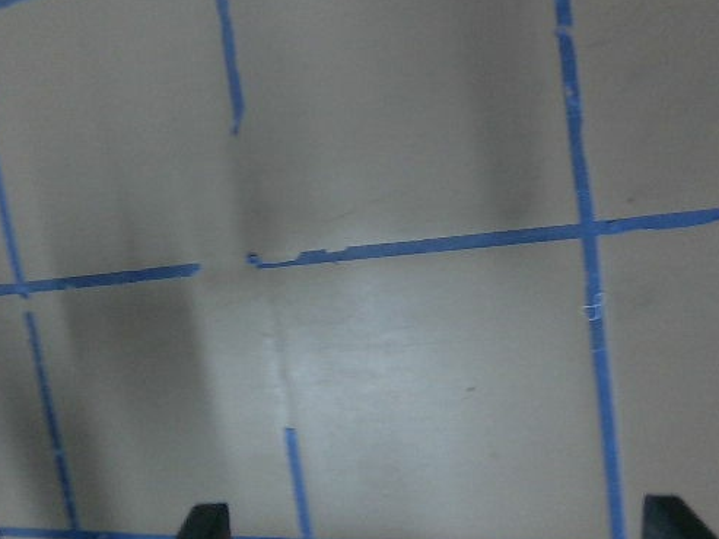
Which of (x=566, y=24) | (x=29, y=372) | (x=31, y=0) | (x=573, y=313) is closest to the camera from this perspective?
(x=566, y=24)

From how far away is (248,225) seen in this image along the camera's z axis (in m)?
0.53

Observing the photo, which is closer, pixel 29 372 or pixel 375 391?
pixel 375 391

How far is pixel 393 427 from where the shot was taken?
0.52 metres

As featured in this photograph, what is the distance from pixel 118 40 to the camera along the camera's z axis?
54.0 centimetres

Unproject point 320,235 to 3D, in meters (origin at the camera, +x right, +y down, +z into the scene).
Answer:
(-0.030, -0.026, 0.513)

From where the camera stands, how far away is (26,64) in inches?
22.50

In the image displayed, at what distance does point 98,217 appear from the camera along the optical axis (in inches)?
22.60

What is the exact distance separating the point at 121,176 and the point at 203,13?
14.8 cm

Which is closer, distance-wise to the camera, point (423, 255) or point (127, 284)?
point (423, 255)

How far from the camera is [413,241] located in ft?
1.61

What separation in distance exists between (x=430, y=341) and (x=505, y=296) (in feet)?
0.21

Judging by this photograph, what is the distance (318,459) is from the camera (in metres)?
0.55

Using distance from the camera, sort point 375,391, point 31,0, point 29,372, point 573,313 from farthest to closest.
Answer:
point 29,372 > point 31,0 > point 375,391 > point 573,313

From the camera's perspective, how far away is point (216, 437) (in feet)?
1.88

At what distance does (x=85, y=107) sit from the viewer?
0.56 meters

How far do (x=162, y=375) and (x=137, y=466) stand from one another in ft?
0.30

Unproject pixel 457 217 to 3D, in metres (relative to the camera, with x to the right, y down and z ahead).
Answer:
(0.070, -0.037, 0.478)

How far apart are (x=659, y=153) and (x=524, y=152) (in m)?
0.09

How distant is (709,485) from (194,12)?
0.51 m

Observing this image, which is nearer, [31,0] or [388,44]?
[388,44]

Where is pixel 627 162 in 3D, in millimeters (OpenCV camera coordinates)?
(176, -70, 436)

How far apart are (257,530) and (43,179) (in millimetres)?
351
